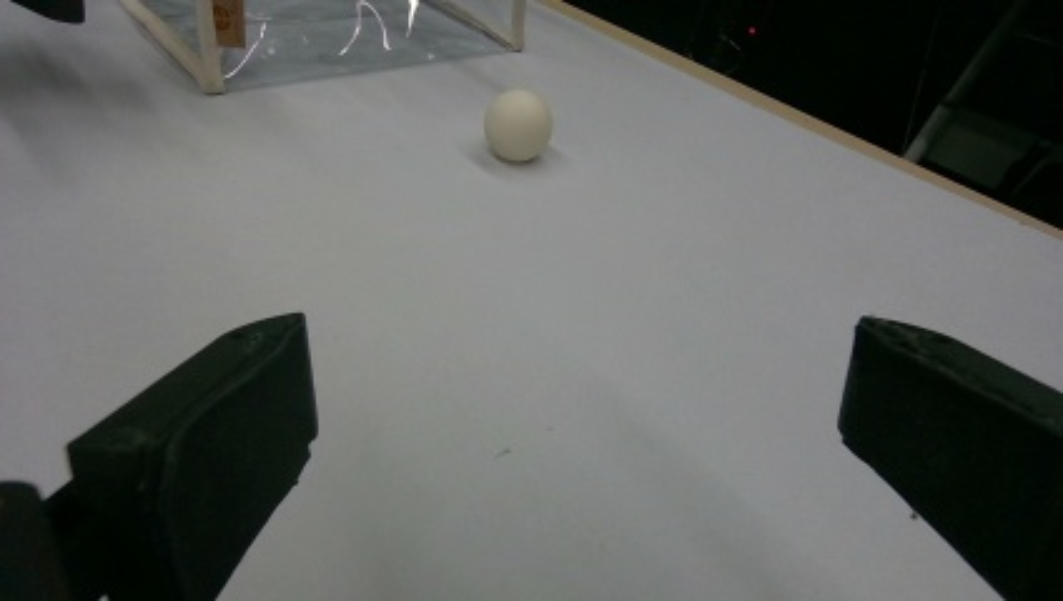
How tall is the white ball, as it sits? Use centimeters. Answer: I'd say 3.6cm.
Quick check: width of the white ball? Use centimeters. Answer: That'd be about 3.9cm.
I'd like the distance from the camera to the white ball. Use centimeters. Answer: The camera is 30.2cm from the white ball.
